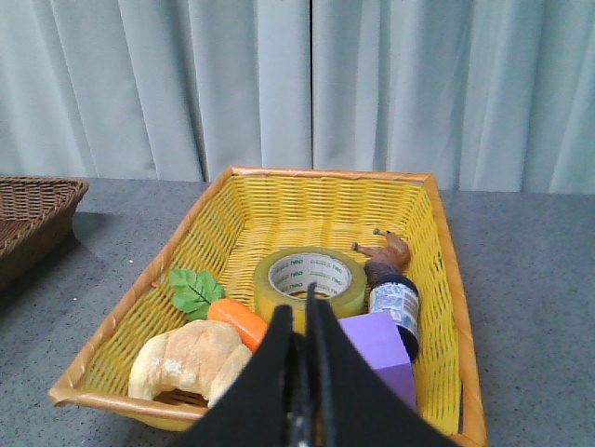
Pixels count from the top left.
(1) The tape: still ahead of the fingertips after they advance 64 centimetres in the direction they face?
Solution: no
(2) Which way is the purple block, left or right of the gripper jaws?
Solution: right
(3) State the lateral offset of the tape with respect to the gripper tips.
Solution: left 1.6 centimetres
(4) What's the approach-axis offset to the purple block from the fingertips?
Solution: about 20.1 centimetres
